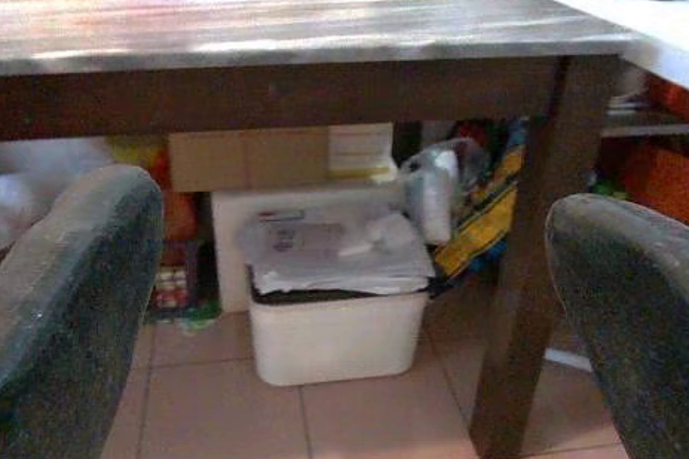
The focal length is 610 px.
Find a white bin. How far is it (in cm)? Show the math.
Position in the image: (331, 303)
Edge pixels: (252, 344), (417, 336)
Apparent size = √((417 − 252)² + (344 − 336)²) = 165 px
True size ≈ 27.9 cm
Depth = focal length × true size ÷ apparent size = 610 × 27.9 ÷ 165 = 103.1 cm
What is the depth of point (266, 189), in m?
1.106
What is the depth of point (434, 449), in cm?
96.0
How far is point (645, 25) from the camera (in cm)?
67.6
